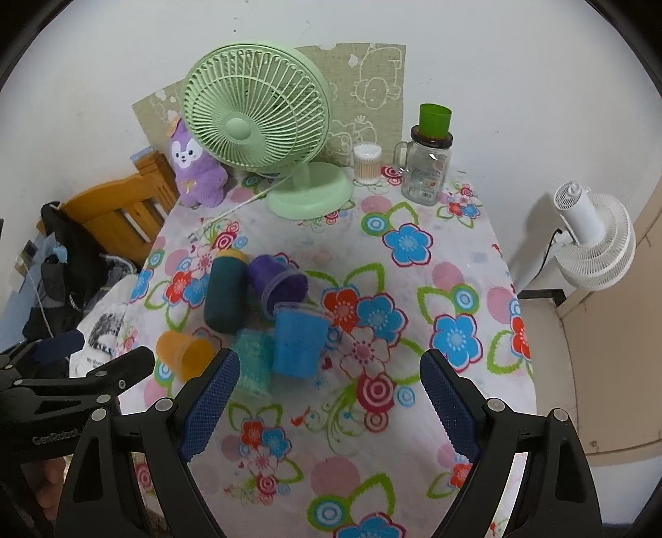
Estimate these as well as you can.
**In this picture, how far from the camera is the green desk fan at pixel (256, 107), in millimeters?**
about 235 mm

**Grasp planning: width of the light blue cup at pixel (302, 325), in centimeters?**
about 6.0 cm

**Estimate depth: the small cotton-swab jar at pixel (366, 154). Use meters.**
about 0.438 m

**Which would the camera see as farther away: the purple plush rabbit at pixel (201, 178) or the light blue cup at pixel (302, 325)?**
the purple plush rabbit

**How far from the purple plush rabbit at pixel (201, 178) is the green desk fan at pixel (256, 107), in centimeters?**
about 29.0 cm

